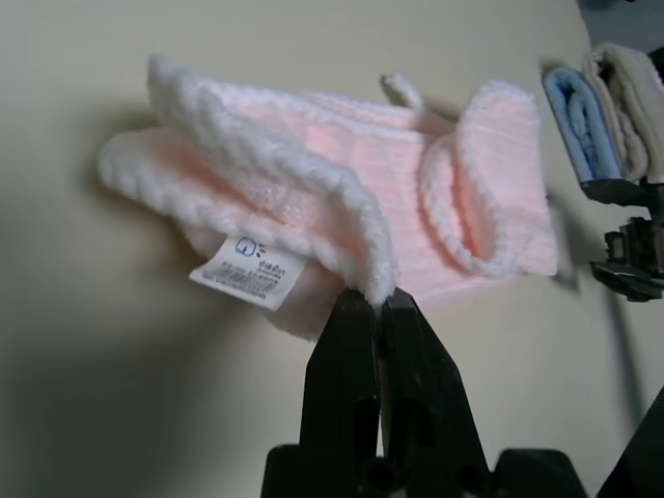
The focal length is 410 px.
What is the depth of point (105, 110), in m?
0.160
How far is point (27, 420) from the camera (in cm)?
12.4
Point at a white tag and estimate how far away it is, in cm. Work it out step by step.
Position in the image: (259, 274)
Opposite edges: (214, 257), (292, 285)
Span in pixels = √((292 - 214)² + (285 - 257)²) = 83 px
Physical span ≈ 2.4 cm
Depth = focal length · physical span / span in pixels = 410 · 2.4 / 83 = 11.9 cm
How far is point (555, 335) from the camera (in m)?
0.366
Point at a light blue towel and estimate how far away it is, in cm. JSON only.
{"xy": [573, 99], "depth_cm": 50.6}
